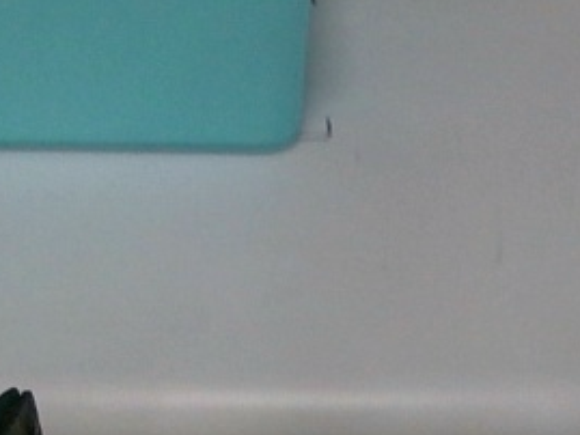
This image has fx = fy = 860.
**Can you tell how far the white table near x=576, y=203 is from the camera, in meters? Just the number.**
0.301

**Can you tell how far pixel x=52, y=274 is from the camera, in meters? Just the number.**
0.264

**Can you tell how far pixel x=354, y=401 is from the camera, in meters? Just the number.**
0.223

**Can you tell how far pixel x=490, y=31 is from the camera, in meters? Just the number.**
0.438

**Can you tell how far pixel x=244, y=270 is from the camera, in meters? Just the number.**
0.266

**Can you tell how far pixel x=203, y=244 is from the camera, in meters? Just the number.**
0.278

